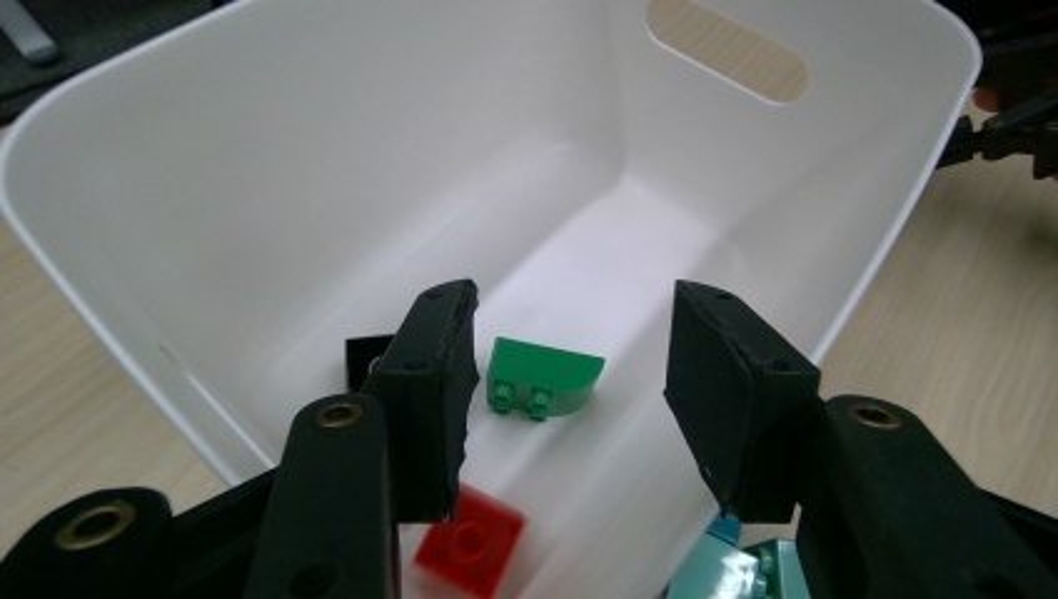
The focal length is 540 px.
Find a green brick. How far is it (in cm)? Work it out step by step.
Location: (542, 378)
Edges: (487, 372), (590, 393)
Span in pixels = √((590 - 487)² + (393 - 372)²) = 105 px
Actual span ≈ 4.5 cm
Depth = focal length · actual span / span in pixels = 540 · 4.5 / 105 = 23.1 cm
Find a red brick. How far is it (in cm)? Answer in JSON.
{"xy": [475, 537], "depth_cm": 20.2}
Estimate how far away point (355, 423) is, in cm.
6.8
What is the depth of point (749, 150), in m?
0.272
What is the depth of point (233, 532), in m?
0.064
